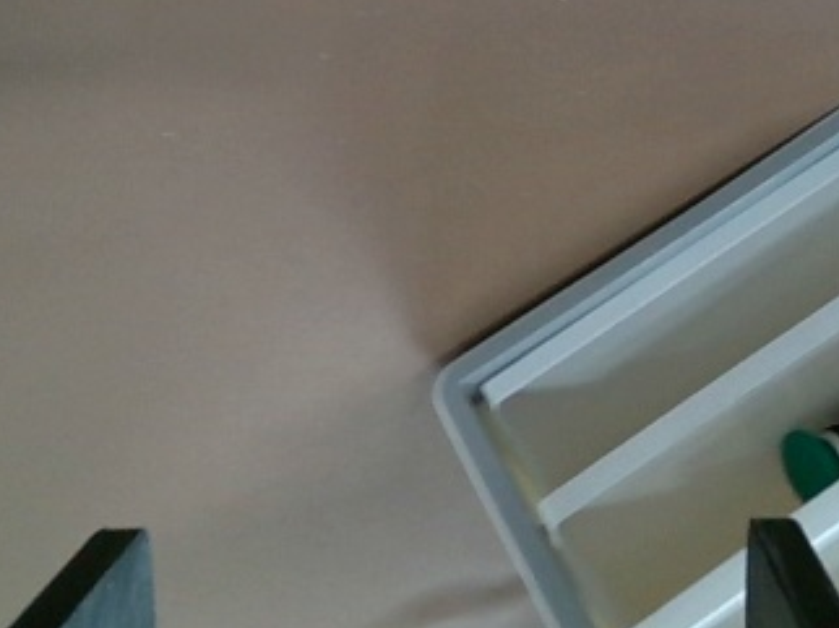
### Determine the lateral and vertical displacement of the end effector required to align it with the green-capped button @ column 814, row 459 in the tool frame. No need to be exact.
139 millimeters to the right, 90 millimeters down

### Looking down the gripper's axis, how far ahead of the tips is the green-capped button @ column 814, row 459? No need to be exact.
269 millimeters

